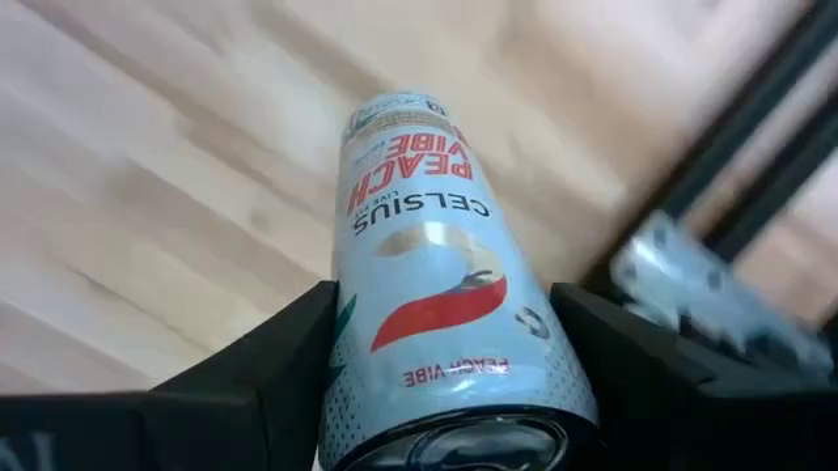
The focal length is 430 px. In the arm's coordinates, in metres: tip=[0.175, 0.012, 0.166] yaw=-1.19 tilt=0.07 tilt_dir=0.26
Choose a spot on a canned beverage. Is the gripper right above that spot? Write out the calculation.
Canned beverage: at (458, 393)
Spot straight below the gripper: (457, 303)
Error right in the image ~ -0.004 m
Error up in the image ~ 0.007 m (measured parallel to the ground, though from here the point appears below the landing spot)
Image right, in the arm's axes = (cos(yaw), sin(yaw)) = (cos(-1.19), sin(-1.19)) = (0.372, -0.928)
Image up, in the arm's axes = (-sin(yaw), cos(yaw)) = (0.928, 0.372)
Move = error right * image right + error up * image up = -0.004 * (0.372, -0.928) + 0.007 * (0.928, 0.372) = (0.005, 0.006) m
Target = tip + move = (0.175, 0.012) + (0.005, 0.006) = (0.180, 0.018) m
Distance to move = sqrt(0.005**2 + 0.006**2) = 0.008 m
Lined up (within 0.02 m)? 0.008 < 0.02, so yes
